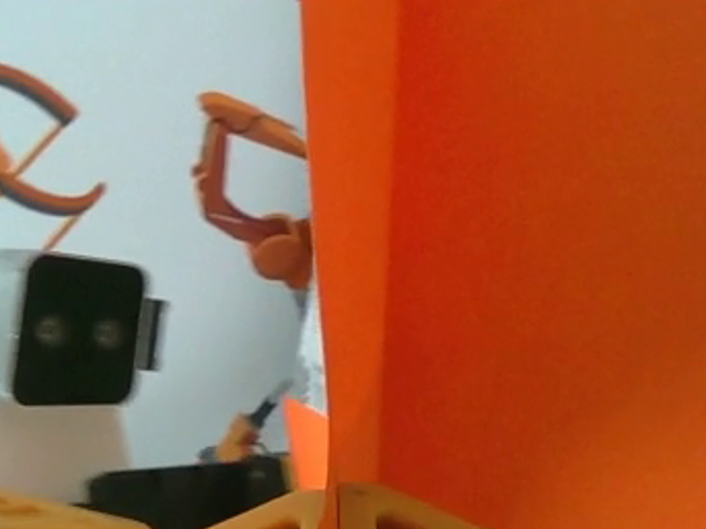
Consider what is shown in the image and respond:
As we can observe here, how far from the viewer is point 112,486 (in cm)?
22.1

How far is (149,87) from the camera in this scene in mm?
696

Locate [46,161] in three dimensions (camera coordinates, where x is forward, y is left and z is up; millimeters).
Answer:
(666, 256, 86)

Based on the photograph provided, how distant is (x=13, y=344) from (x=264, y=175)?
0.543 meters

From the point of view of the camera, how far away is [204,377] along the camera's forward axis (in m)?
0.736

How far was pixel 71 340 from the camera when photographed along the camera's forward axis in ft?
0.738

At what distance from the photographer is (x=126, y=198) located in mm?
696

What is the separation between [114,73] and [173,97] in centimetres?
5.5

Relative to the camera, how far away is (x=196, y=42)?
71.0cm

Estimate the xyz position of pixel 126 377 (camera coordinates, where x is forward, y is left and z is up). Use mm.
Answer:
(240, 67, -33)

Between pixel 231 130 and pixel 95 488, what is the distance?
1.772 ft

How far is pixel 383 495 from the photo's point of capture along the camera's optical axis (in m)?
0.089

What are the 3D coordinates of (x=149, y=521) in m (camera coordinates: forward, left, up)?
(0.224, 0.056, -0.071)

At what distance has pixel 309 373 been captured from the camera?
67.5cm

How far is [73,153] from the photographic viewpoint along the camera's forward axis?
2.212 feet
